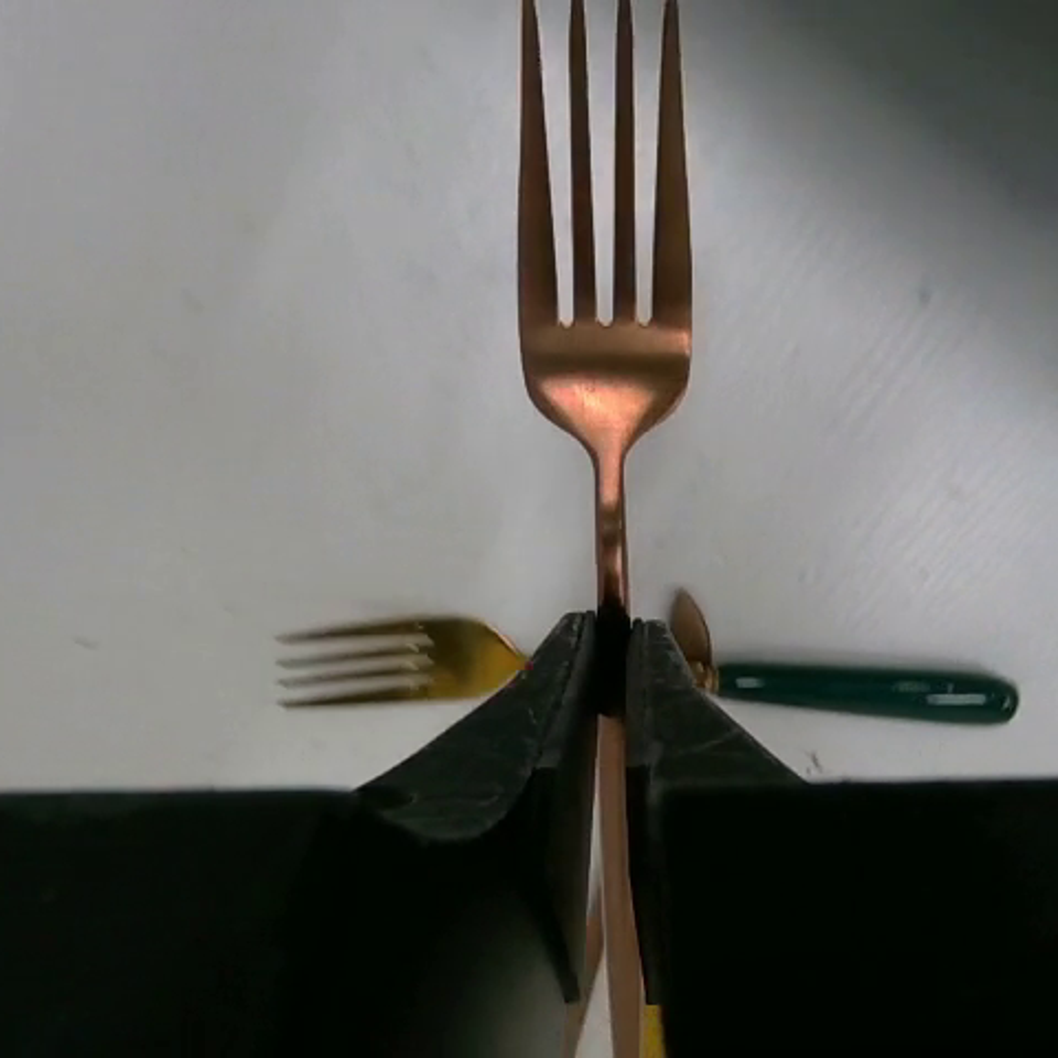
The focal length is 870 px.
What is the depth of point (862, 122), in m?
0.202
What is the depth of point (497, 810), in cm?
6.9
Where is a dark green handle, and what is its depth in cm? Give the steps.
Location: (867, 693)
Edges: (720, 678), (1017, 703)
Span in pixels = √((1017 - 720)² + (703 - 678)²) = 298 px
Physical span ≈ 8.2 cm
Distance = focal length × physical span / span in pixels = 870 × 8.2 / 298 = 23.9 cm
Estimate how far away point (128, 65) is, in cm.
19.6
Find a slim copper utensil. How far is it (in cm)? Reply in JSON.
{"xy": [607, 380], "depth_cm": 13.8}
